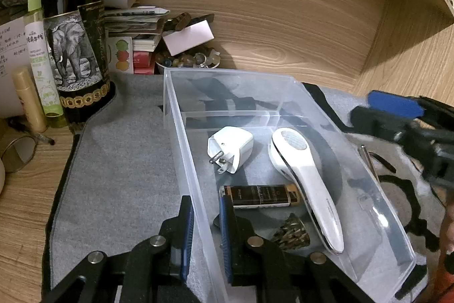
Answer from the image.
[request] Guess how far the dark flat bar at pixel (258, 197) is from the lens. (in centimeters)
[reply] 18.1 cm.
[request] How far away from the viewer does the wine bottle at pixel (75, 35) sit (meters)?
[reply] 0.140 m.
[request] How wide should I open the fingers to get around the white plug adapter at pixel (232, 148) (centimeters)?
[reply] 4.8 cm.
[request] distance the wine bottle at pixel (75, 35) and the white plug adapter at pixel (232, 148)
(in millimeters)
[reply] 188 mm.
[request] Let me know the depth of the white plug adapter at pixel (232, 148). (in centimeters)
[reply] 18.8 cm.
